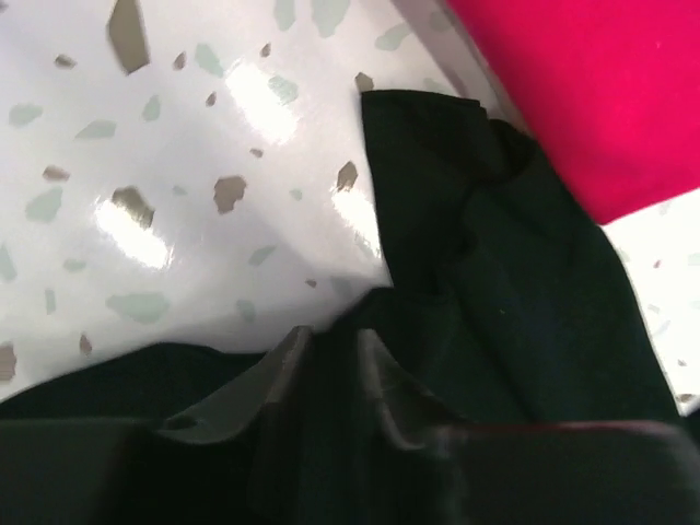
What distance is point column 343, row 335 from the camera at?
19.3 cm
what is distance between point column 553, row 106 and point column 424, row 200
6.2 cm
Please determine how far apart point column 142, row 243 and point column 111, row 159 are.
3.5 cm
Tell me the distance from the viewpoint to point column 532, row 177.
18.4 cm
